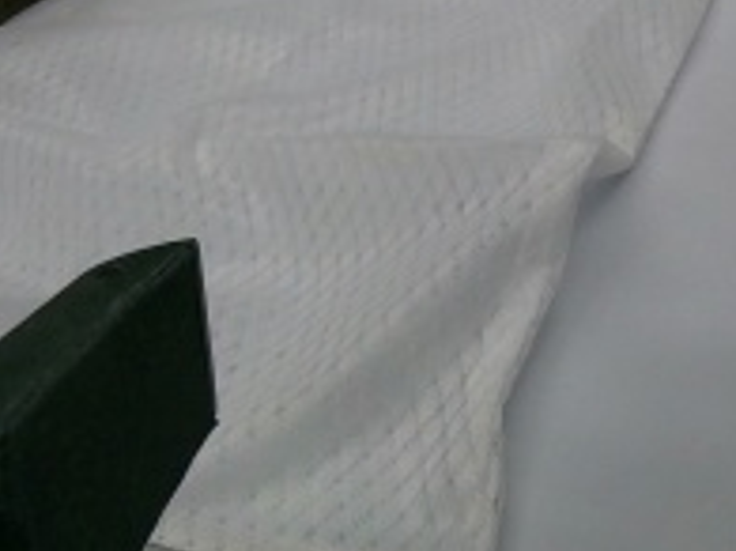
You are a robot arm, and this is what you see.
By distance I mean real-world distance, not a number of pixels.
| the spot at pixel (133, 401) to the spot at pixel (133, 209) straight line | 18 cm |
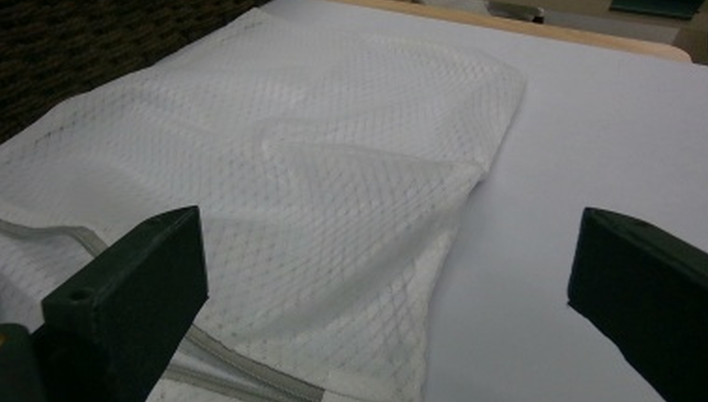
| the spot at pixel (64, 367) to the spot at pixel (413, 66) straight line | 32 cm |
